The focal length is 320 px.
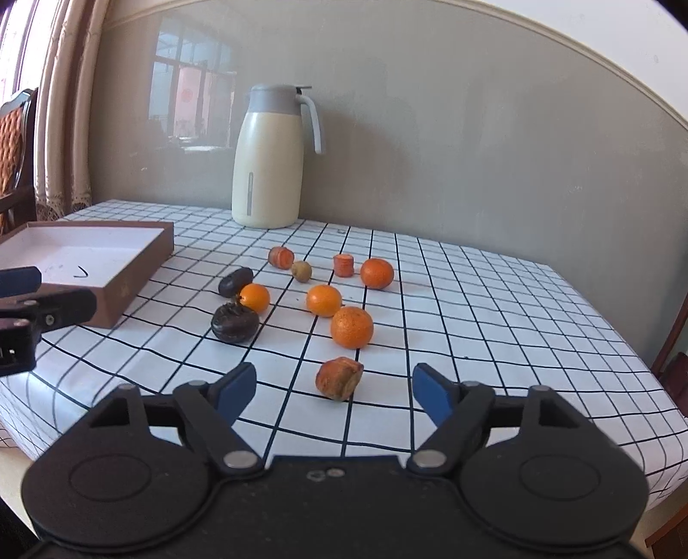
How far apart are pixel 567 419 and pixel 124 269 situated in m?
0.36

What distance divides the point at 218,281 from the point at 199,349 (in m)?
0.14

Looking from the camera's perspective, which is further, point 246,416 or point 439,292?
point 439,292

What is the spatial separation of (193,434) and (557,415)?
0.10 metres

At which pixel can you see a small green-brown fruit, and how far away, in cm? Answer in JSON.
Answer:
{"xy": [301, 271], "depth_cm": 39.6}

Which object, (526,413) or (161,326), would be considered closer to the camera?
(526,413)

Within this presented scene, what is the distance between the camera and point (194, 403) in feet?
0.25

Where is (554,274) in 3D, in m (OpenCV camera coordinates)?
(0.481, -0.040, 0.593)

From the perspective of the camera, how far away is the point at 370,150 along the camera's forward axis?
614mm

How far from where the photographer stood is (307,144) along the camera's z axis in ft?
2.03

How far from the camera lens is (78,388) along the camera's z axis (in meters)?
0.19

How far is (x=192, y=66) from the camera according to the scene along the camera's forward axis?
56.4 centimetres

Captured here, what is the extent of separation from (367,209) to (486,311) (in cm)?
36.3

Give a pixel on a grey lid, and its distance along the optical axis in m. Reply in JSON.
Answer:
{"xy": [274, 100], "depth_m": 0.484}

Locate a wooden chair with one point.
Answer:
(13,142)

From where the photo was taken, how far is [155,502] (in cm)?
3.9

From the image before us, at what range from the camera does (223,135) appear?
0.63 meters

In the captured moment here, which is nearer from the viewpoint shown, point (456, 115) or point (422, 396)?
point (422, 396)

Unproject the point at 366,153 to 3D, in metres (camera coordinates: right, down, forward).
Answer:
(0.061, -0.287, 0.618)

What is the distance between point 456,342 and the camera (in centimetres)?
32.5
